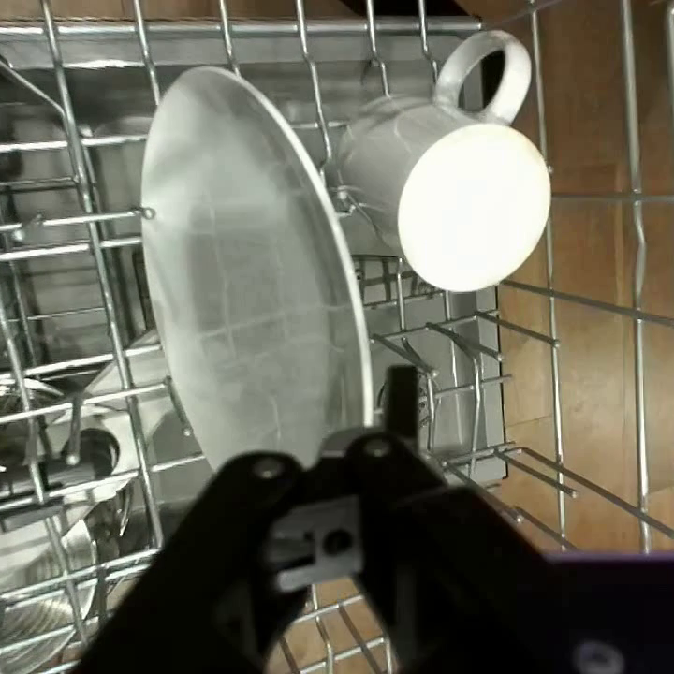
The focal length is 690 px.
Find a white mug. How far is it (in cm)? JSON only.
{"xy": [441, 174], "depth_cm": 30.5}
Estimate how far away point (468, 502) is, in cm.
10.0
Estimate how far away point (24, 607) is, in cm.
36.5
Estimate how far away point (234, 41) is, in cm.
37.0
